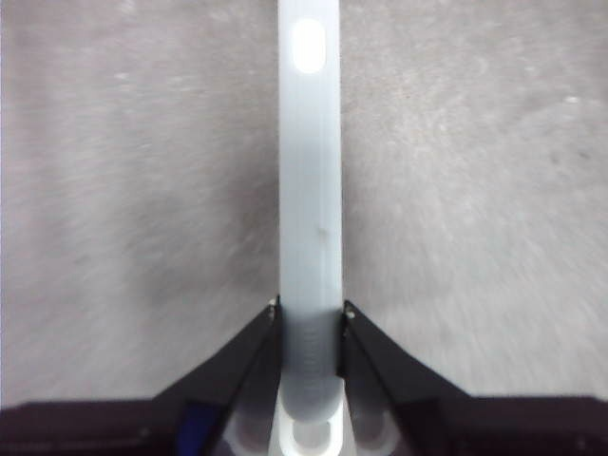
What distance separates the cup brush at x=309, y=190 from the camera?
about 12 centimeters

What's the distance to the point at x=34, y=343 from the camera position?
about 26 centimeters

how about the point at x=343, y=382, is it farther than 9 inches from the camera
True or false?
false

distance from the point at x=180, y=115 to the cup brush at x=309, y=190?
about 23 centimeters

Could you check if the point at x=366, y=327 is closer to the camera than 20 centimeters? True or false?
true

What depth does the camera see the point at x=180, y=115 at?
about 31 centimeters

